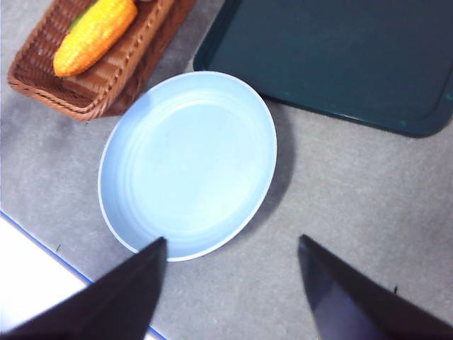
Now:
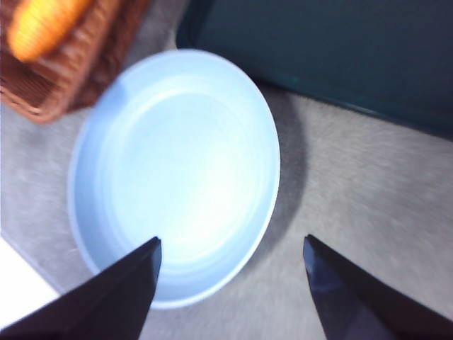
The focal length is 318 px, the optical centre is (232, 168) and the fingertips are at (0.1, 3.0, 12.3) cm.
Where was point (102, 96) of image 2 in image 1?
[130, 107]
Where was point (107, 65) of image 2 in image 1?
[137, 82]
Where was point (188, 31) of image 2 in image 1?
[204, 58]
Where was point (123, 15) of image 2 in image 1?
[155, 44]
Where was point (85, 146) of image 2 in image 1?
[114, 145]
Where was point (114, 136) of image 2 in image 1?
[139, 137]
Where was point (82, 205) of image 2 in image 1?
[108, 190]
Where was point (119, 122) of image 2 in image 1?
[143, 127]
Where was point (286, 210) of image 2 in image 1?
[279, 187]
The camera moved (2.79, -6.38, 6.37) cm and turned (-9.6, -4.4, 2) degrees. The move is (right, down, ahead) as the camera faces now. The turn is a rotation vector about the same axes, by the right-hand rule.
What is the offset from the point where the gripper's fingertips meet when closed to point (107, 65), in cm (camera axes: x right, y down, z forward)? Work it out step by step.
Match in image 1: (137, 82)
Lens distortion: small
Corrected for the turn = (137, 82) rotated by (9.6, 4.4, -2) degrees = (154, 27)
Disparity in x = 154 - 107 = 47 px
Pixels from centre = 154 - 232 = -78 px
Depth = (focal length * move right - pixels from centre * move ahead) / disparity = (318 * 2.79 - (-78) * 6.37) / 47 = (887.22 - (-496.86)) / 47 = 1384.08 / 47 = 29.4 cm
Right of the camera ~ -11.4 cm
Down from the camera ~ -9.5 cm
Offset = (right, down, depth) - fingertips = (-11.4, -9.5, 29.4) - (0.1, 3.0, 12.3) = (-11.5, -12.5, 17.1) cm
Is that point where the fingertips would close? no
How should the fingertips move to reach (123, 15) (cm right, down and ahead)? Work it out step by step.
Match in image 1: (155, 44)
Lens distortion: small
Corrected for the turn = (155, 44) rotated by (9.6, 4.4, -2) degrees = (170, -17)
Disparity in x = 170 - 123 = 47 px
Pixels from centre = 170 - 232 = -62 px
Depth = (focal length * move right - pixels from centre * move ahead) / disparity = (318 * 2.79 - (-62) * 6.37) / 47 = (887.22 - (-394.94)) / 47 = 1282.16 / 47 = 27.3 cm
Right of the camera ~ -9.2 cm
Down from the camera ~ -13.0 cm
Offset = (right, down, depth) - fingertips = (-9.2, -13.0, 27.3) - (0.1, 3.0, 12.3) = (-9.3, -16.0, 15.0) cm
Is that point where the fingertips would close? no
